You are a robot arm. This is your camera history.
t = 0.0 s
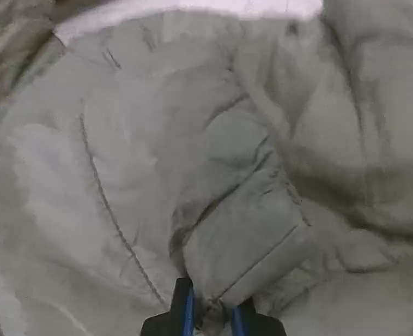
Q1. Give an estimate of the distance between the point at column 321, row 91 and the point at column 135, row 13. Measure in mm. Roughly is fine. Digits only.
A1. 215

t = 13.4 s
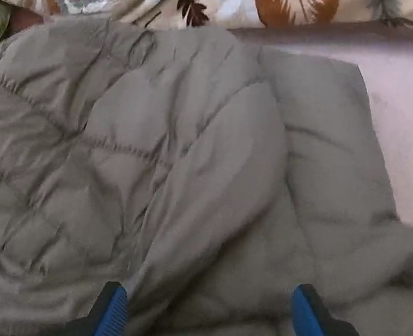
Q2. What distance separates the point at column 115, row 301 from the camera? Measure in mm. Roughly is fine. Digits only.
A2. 95

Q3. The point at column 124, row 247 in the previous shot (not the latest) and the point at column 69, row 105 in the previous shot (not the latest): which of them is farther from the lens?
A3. point at column 69, row 105 in the previous shot (not the latest)

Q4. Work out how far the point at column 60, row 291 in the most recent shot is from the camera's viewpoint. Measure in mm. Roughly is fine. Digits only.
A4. 126

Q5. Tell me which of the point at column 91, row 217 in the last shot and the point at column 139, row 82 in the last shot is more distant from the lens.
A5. point at column 139, row 82 in the last shot

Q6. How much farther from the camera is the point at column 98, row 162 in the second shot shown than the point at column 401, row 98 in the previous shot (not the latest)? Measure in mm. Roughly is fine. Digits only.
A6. 41

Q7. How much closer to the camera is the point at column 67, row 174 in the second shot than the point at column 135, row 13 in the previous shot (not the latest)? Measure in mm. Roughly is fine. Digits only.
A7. 136

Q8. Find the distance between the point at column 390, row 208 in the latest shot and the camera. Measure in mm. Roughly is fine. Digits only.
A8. 167

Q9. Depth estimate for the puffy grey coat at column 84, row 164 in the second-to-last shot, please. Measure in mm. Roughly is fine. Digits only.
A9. 151

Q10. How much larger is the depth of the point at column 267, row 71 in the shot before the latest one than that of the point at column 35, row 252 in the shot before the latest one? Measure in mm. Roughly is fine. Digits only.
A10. 32

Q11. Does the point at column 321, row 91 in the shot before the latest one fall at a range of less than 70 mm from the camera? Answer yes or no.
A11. no

